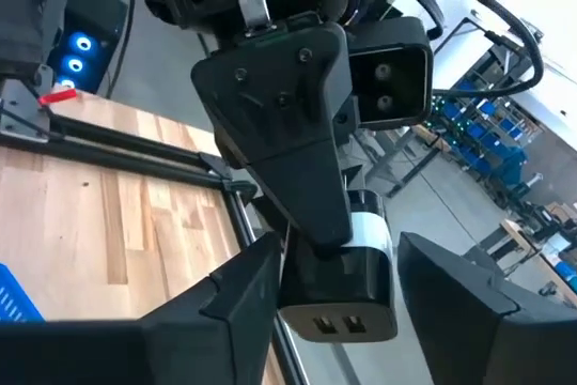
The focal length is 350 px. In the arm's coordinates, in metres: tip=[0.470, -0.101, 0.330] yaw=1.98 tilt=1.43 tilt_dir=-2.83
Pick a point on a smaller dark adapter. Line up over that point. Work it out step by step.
Smaller dark adapter: pixel (334, 304)
Going straight down, the gripper lands at: (347, 248)
Offset right in the picture: about -0.003 m
Offset up in the picture: about -0.020 m
Picture right, in the arm's axes = (cos(yaw), sin(yaw)) = (cos(1.98), sin(1.98)) = (-0.398, 0.917)
Picture up, in the arm's axes = (-sin(yaw), cos(yaw)) = (-0.917, -0.398)
Move = offset right * picture right + offset up * picture up = -0.003 * (-0.398, 0.917) + (-0.020) * (-0.917, -0.398) = (0.020, 0.005) m
Target = tip + move = (0.470, -0.101) + (0.020, 0.005) = (0.490, -0.096) m
Length of the move = sqrt(0.020^2 + 0.005^2) = 0.021 m
Already lined up (within 0.02 m)? 0.021 >= 0.02, so no
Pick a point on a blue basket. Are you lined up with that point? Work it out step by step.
Blue basket: pixel (2, 304)
Going straight down, the gripper lands at: (347, 248)
Offset right in the picture: about -0.139 m
Offset up in the picture: about 0.124 m, ignoring height (the point only appears below the landing spot because of the viewpoint)
Picture right, in the arm's axes = (cos(yaw), sin(yaw)) = (cos(1.98), sin(1.98)) = (-0.398, 0.917)
Picture up, in the arm's axes = (-sin(yaw), cos(yaw)) = (-0.917, -0.398)
Move = offset right * picture right + offset up * picture up = -0.139 * (-0.398, 0.917) + 0.124 * (-0.917, -0.398) = (-0.058, -0.177) m
Target = tip + move = (0.470, -0.101) + (-0.058, -0.177) = (0.412, -0.278) m
Length of the move = sqrt((-0.058)^2 + (-0.177)^2) = 0.186 m
Lined up (within 0.02 m)? 0.186 >= 0.02, so no
